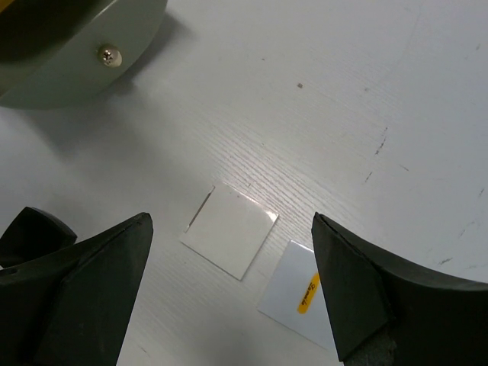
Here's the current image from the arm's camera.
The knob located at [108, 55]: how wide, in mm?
22 mm
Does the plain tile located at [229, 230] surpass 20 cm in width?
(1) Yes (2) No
2
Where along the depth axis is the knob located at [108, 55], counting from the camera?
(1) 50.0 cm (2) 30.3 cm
2
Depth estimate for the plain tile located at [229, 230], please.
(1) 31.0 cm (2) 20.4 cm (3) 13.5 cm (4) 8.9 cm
1
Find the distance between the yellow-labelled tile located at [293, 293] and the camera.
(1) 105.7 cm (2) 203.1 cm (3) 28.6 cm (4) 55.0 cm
3
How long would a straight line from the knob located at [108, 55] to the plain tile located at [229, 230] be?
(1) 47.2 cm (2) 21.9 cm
2
